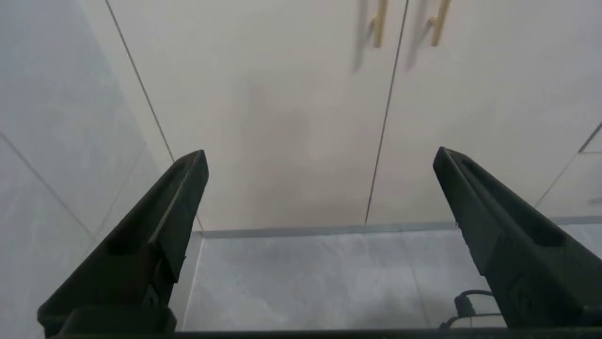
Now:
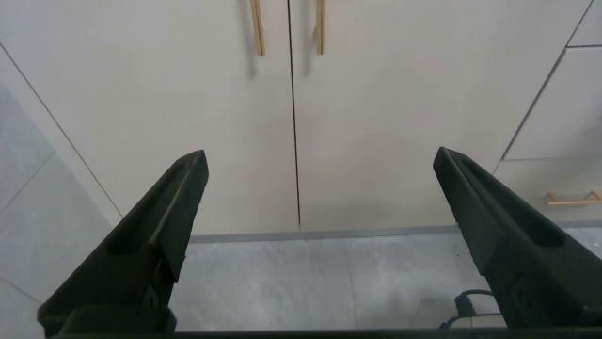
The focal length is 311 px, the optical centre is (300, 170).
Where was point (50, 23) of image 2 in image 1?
[175, 15]
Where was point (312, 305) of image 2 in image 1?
[378, 294]
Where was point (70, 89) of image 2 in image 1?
[176, 82]
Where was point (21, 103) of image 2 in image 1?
[124, 95]
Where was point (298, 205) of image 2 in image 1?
[369, 196]
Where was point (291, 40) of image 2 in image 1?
[403, 33]
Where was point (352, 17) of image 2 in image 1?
[465, 10]
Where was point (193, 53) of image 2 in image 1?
[306, 45]
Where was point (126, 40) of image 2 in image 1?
[245, 31]
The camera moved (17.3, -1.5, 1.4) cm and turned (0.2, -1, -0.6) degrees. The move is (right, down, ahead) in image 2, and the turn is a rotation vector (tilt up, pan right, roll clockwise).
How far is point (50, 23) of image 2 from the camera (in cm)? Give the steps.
Same point in image 1: (175, 15)
Lens distortion: small
With the camera's turn undone = (175, 15) rotated by (-0.2, 1, 0.6) degrees = (183, 16)
Shift in x = 183 - 50 = 133 px
Pixels from centre = 183 - 300 = -117 px
Depth = (focal length * move right - pixels from centre * move ahead) / shift = (311 * 17.3 - (-117) * 1.4) / 133 = (5380.3 - (-163.8)) / 133 = 5544.1 / 133 = 41.7 cm
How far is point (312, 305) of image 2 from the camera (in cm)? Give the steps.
Same point in image 1: (378, 294)
Lens distortion: small
With the camera's turn undone = (378, 294) rotated by (-0.2, 1, 0.6) degrees = (383, 297)
Shift in x = 383 - 312 = 71 px
Pixels from centre = 383 - 300 = 83 px
Depth = (focal length * move right - pixels from centre * move ahead) / shift = (311 * 17.3 - 83 * 1.4) / 71 = (5380.3 - 116.2) / 71 = 5264.1 / 71 = 74.1 cm
